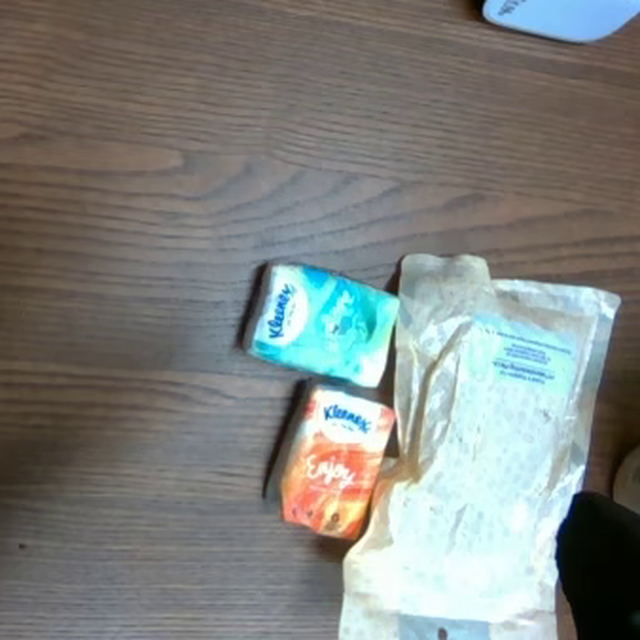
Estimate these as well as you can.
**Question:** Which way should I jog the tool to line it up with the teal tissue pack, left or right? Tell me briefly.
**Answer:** Right, as far as I can tell.

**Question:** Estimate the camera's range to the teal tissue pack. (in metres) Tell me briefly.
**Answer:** It's about 0.33 metres away.

